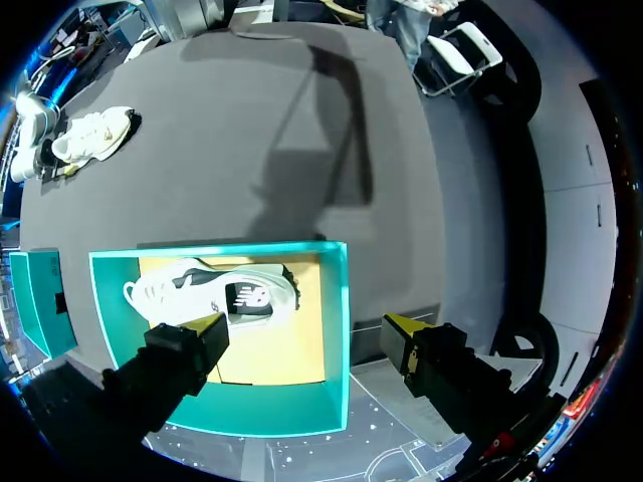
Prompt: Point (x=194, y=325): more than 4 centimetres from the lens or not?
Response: Yep

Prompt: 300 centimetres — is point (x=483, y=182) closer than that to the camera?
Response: Yep

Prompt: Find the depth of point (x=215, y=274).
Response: 26.6 centimetres

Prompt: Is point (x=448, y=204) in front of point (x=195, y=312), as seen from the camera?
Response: Nope

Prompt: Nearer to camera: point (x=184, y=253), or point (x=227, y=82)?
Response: Point (x=184, y=253)

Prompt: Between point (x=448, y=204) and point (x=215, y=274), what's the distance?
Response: 149.2 centimetres

